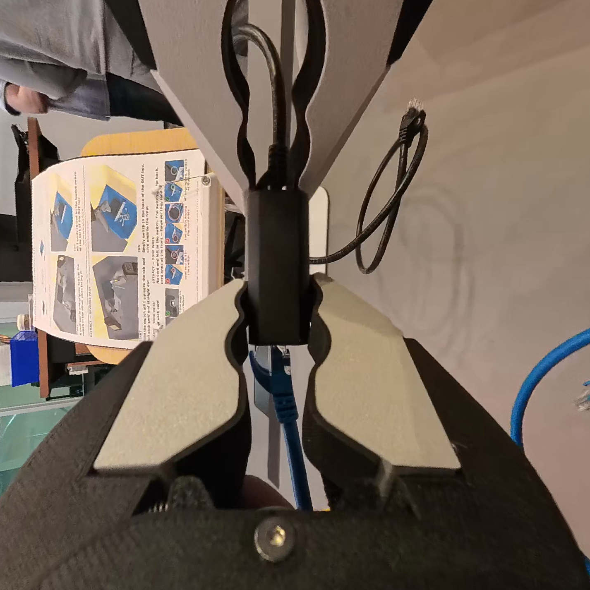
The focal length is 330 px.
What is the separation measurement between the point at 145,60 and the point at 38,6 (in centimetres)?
147.6

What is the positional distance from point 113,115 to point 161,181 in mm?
1305

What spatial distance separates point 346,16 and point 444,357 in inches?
12.74

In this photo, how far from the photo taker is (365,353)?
0.291 feet

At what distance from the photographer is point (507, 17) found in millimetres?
300

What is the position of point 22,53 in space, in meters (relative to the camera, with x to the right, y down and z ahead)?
(-0.931, -0.817, 1.123)

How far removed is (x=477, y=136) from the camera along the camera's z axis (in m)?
0.320

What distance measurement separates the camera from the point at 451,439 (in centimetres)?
6.7

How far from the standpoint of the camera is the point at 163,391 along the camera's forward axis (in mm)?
75

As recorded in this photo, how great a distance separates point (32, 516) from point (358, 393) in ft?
0.212

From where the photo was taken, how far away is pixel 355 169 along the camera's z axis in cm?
45.6

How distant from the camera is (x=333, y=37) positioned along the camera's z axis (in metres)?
0.089

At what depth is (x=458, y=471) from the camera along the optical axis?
62mm

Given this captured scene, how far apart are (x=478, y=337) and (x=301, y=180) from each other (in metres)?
0.271

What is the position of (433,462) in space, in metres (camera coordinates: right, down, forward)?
(0.026, 0.032, 0.063)

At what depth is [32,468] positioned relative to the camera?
58 millimetres

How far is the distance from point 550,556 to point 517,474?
0.013m

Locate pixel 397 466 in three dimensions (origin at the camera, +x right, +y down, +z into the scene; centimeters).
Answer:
(1.9, 3.2, 6.2)
